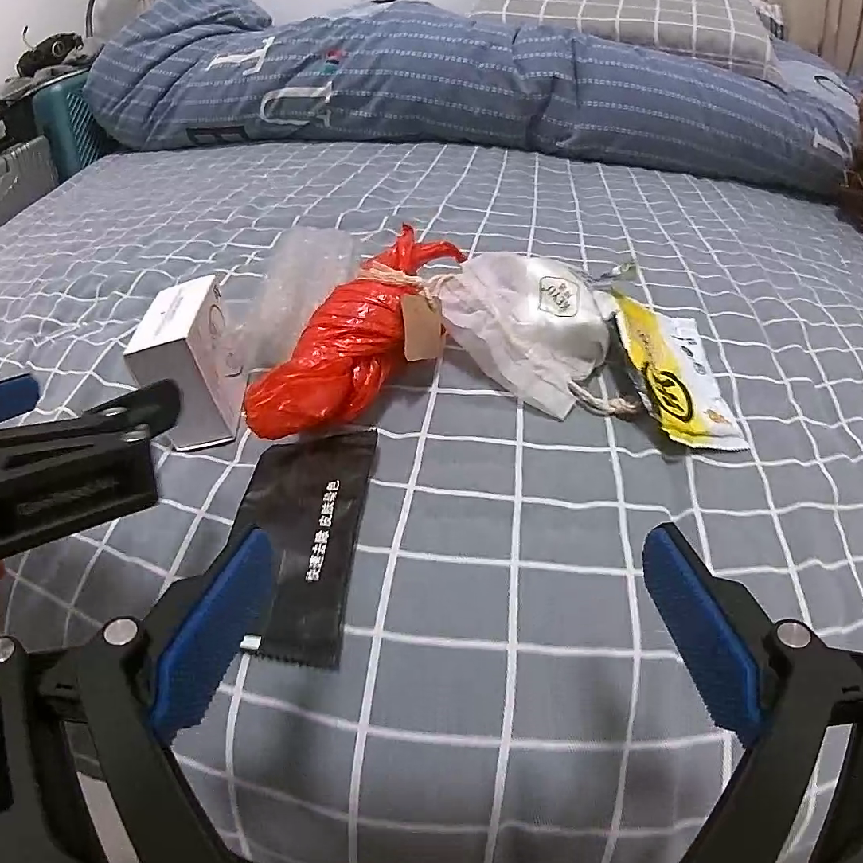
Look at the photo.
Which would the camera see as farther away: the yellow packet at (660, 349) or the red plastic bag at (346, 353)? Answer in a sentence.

Of the yellow packet at (660, 349) and the red plastic bag at (346, 353), the one with the larger depth is the yellow packet.

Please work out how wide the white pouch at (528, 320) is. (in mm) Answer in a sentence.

A grasp on the white pouch at (528, 320) requires a jaw opening of about 98 millimetres.

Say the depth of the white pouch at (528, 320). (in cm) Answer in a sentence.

Seen from the camera, the white pouch at (528, 320) lies at a depth of 28.0 centimetres.

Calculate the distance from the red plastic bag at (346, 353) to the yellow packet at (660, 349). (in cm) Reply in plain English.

Straight-line distance, the red plastic bag at (346, 353) to the yellow packet at (660, 349): 18.4 centimetres.

